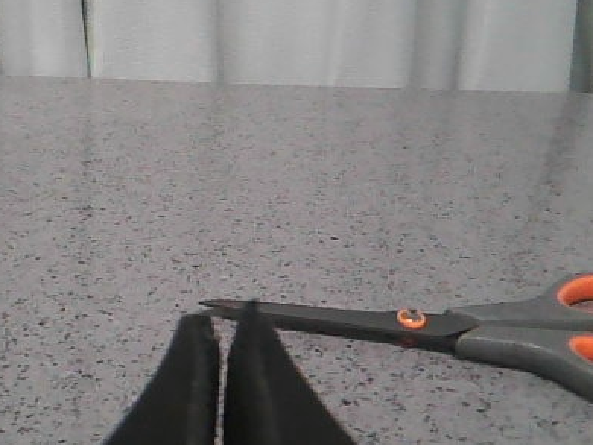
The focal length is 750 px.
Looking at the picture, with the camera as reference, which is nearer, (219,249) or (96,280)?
(96,280)

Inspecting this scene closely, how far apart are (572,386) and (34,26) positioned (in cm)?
46.0

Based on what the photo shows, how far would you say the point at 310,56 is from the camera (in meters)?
0.605

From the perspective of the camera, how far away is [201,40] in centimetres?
58.1

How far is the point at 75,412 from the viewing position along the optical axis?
24.4 centimetres

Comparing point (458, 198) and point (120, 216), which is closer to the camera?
point (120, 216)

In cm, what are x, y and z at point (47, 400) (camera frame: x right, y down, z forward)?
(-8.2, 5.8, 24.7)

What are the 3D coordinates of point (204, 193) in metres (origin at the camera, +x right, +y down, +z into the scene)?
(-0.050, -0.015, 0.403)

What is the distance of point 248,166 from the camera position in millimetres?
444

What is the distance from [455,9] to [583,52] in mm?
121

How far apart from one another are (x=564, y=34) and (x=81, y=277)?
47.0cm

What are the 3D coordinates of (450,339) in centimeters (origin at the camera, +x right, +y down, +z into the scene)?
(5.7, 4.3, 29.2)

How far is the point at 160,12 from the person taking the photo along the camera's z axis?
0.565 meters

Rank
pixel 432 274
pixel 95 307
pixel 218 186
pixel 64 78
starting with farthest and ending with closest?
pixel 64 78 → pixel 218 186 → pixel 432 274 → pixel 95 307

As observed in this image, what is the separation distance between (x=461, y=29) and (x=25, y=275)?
1.401 ft

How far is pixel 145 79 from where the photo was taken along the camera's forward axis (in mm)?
588

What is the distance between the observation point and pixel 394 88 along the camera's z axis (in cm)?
61.6

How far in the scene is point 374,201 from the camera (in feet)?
1.357

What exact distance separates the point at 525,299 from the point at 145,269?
16.3 cm

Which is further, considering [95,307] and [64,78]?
[64,78]

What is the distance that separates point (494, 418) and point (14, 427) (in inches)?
6.13

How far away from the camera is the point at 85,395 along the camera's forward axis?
251 millimetres

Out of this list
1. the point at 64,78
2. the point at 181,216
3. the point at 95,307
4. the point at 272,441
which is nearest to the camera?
the point at 272,441
